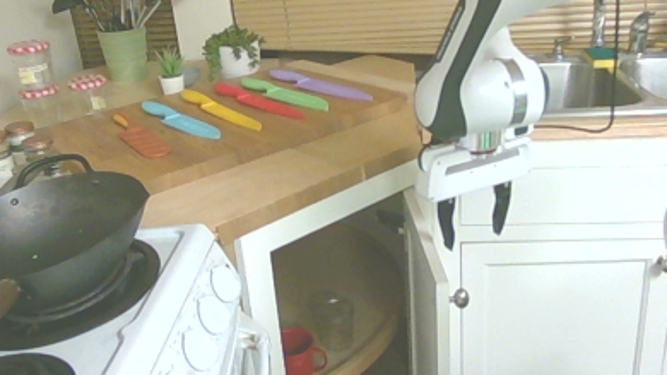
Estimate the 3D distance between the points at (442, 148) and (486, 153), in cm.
6.8
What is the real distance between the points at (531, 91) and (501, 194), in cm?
25.3
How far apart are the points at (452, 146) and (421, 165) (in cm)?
5.6
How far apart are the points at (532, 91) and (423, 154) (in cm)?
19.5
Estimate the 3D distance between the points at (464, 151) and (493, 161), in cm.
6.2
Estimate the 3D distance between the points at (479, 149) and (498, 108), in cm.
15.1
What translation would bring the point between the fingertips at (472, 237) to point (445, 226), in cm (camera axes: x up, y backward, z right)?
2.0, 3.2, -4.9
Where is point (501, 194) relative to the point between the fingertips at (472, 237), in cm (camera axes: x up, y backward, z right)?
7.1, 2.0, 4.3
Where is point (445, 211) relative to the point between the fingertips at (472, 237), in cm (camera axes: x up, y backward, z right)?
4.6, 5.3, -5.2
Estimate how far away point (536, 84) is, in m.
0.878
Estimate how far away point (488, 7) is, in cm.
75.2
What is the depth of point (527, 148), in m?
1.060
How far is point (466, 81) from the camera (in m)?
0.832
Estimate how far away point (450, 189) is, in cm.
102.4
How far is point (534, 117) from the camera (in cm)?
89.5
